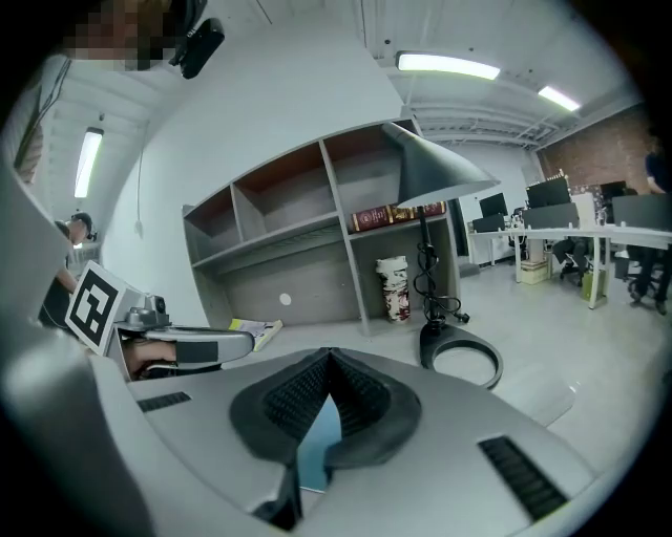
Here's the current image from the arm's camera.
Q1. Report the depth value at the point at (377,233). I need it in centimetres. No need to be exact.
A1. 36 cm

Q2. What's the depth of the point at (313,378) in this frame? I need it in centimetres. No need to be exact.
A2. 8 cm

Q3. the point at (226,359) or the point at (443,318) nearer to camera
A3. the point at (226,359)

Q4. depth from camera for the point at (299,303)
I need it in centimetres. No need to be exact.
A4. 59 cm

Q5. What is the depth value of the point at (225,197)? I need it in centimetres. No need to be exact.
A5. 48 cm

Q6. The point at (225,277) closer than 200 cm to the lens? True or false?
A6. true

